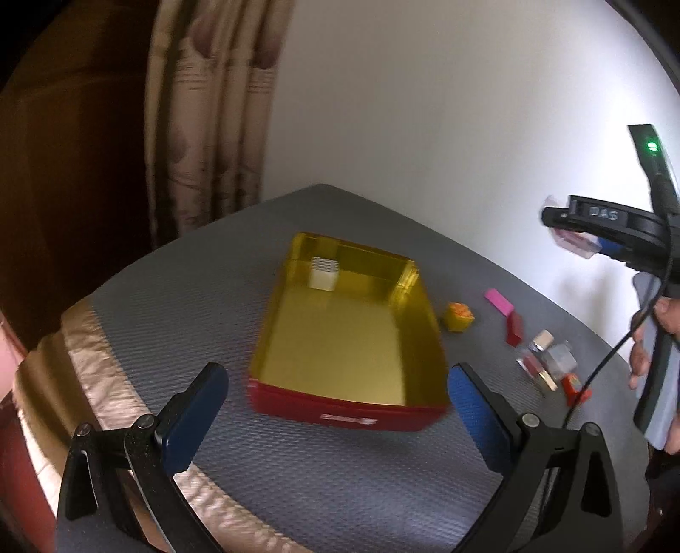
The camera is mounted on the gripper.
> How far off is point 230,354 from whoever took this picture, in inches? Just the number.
9.6
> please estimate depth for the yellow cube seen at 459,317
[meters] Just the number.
0.353
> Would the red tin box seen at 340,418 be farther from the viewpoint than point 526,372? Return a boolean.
false
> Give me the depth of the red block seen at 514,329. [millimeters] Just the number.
375
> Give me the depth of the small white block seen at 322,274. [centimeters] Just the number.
34.2
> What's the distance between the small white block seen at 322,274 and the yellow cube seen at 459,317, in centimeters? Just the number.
20.7
